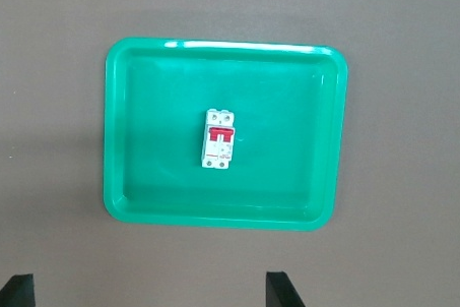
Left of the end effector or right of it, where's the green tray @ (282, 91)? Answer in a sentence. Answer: To reach the green tray @ (282, 91), the hand has to go right.
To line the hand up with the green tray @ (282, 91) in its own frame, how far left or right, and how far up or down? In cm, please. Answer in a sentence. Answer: To center the green tray @ (282, 91) on the tool axis, the gripper moves 16.8 cm to the right and 7.7 cm up.
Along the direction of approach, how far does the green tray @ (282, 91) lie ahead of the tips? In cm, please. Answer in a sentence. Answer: Counting only the direction the gripper points, the green tray @ (282, 91) is ahead of the jaw tips by 41.0 cm.
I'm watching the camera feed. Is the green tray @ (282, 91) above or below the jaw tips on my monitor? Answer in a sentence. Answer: In the picture, the green tray @ (282, 91) is above the jaw tips.
